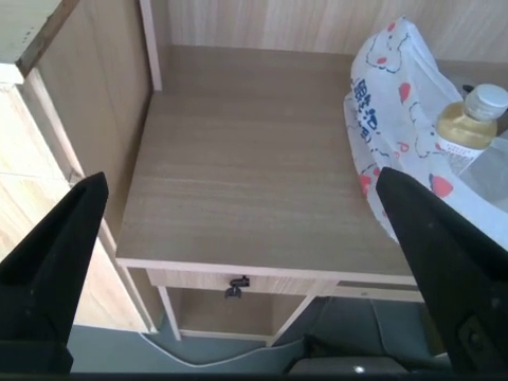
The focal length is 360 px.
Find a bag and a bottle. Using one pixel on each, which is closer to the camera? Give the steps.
Bag: pixel (402, 93), depth ~ 44.4 cm
Bottle: pixel (468, 118), depth ~ 39.1 cm
Compare the depths: 39.1 < 44.4
Answer: bottle
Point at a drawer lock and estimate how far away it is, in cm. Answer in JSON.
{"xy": [233, 292], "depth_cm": 49.5}
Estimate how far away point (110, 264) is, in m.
0.563
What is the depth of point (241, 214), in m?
0.485
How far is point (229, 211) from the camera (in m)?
0.488
